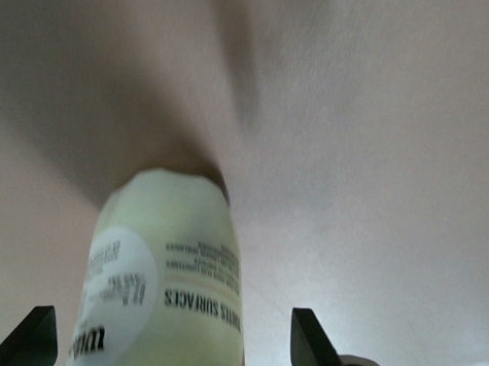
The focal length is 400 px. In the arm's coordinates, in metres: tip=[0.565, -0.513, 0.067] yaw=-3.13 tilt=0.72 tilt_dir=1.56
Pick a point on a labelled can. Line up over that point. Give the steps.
Labelled can: pixel (160, 299)
Spot straight below the gripper: (180, 194)
Gap right in the image ≈ -0.003 m
Gap up in the image ≈ 0.028 m, ignoring height (the point only appears below the landing spot because of the viewpoint)
Image right, in the arm's axes = (cos(yaw), sin(yaw)) = (cos(-3.13), sin(-3.13)) = (-1.000, -0.012)
Image up, in the arm's axes = (-sin(yaw), cos(yaw)) = (0.012, -1.000)
Move = gap right · image right + gap up · image up = -0.003 · (-1.000, -0.012) + 0.028 · (0.012, -1.000) = (0.003, -0.028) m
New position = tip + move = (0.565, -0.513) + (0.003, -0.028) = (0.568, -0.541) m
Distance to move = √(0.003² + (-0.028)²) = 0.028 m
Lined up to begin with (within 0.02 m)? 0.028 ≥ 0.02, so no
